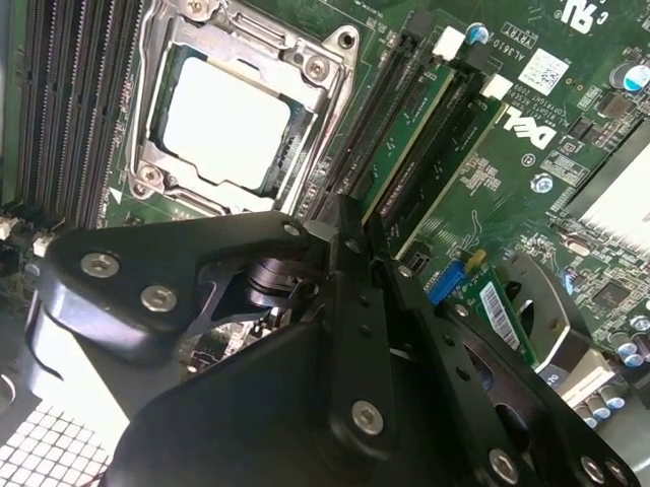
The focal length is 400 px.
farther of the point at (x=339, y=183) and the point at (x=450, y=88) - the point at (x=339, y=183)
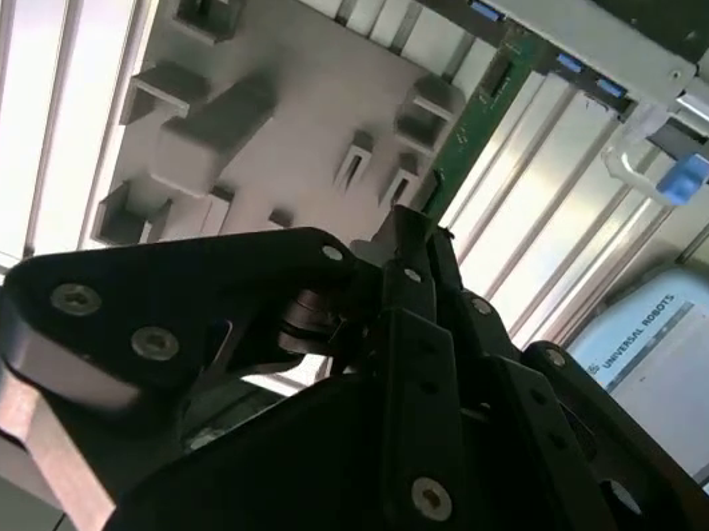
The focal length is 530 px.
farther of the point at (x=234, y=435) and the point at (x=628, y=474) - the point at (x=628, y=474)
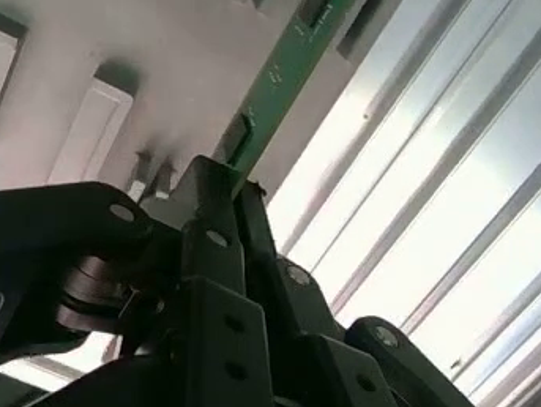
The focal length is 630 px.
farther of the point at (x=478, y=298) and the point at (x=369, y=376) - the point at (x=478, y=298)
